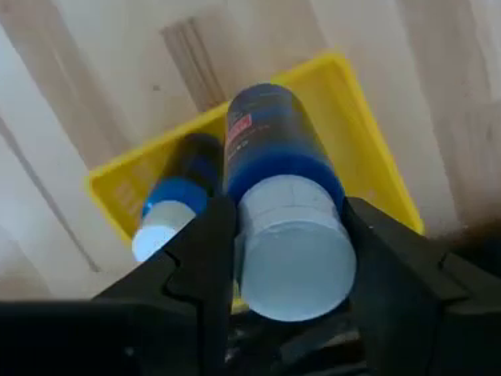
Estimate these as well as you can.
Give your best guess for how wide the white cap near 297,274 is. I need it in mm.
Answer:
Roughly 22 mm.
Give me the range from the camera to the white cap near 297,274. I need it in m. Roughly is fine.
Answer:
Roughly 0.09 m.
